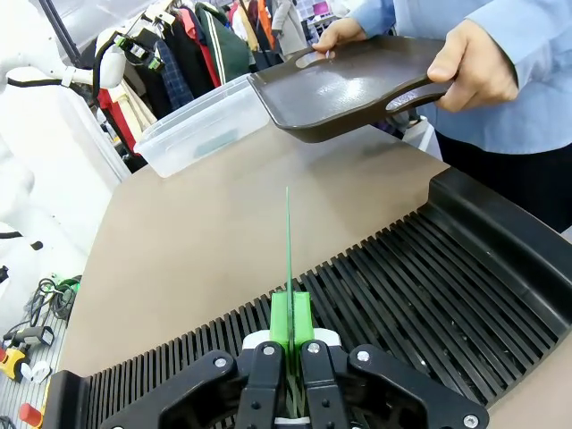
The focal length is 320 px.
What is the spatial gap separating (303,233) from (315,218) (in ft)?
0.09

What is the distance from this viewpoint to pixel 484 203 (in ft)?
0.74

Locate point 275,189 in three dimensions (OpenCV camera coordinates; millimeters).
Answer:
(-17, -49, 476)

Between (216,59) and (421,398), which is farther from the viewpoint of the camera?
(216,59)

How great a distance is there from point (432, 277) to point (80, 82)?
3.034 feet

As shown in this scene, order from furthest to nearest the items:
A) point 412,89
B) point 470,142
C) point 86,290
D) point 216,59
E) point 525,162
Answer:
point 216,59 > point 86,290 > point 470,142 > point 525,162 > point 412,89

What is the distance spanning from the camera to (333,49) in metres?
0.56

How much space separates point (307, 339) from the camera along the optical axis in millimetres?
128

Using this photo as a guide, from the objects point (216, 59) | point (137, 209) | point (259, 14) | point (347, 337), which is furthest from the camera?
point (259, 14)

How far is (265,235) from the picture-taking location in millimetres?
395

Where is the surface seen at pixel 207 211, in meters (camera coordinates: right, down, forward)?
(-0.127, -0.018, 0.509)

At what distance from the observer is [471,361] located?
167 mm

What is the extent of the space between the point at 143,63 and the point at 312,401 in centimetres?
76.4

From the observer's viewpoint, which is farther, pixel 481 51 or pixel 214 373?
pixel 481 51

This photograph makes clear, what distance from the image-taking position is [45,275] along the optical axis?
2.458 ft

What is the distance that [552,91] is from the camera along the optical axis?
0.869 feet

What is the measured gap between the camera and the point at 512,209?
20.8cm

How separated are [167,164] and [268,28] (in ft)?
9.20

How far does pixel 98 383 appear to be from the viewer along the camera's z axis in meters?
0.27

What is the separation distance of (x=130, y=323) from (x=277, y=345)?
0.32m

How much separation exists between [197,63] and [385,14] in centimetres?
141.1

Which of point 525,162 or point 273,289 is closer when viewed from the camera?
point 273,289

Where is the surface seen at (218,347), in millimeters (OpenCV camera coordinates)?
(-59, 108, 261)
